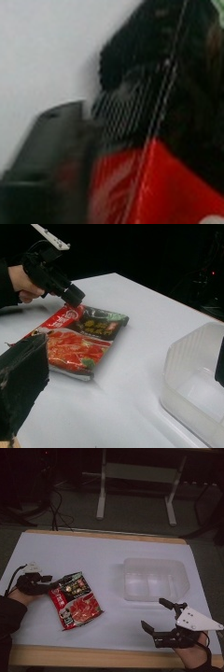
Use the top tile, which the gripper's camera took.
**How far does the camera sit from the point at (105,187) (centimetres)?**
11.6 cm

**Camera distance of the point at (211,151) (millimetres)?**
127 mm

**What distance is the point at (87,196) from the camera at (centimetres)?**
10.7 cm

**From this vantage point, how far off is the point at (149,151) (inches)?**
4.6 in

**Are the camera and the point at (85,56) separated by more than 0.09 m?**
yes

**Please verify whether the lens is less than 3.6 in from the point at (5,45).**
no

